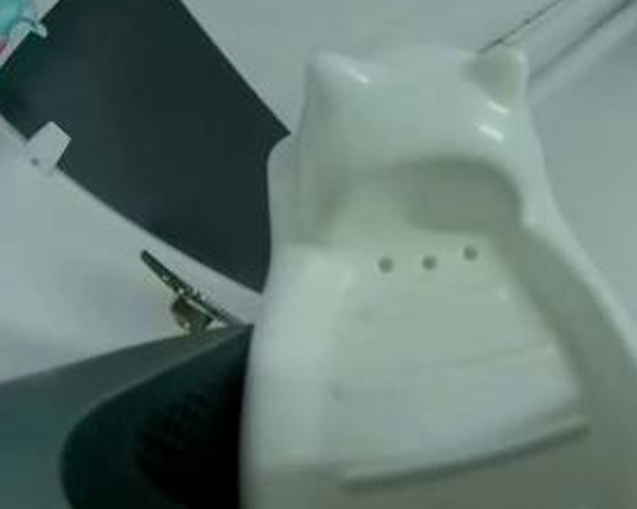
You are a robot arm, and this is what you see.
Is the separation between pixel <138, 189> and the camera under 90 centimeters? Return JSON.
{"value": true}
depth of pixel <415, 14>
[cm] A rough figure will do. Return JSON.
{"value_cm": 60}
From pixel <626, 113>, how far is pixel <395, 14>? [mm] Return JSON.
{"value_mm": 913}
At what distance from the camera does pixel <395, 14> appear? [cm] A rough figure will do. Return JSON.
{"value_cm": 59}
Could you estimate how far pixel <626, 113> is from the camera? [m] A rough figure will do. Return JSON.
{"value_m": 0.78}
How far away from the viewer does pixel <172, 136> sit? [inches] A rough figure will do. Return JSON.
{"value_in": 16}
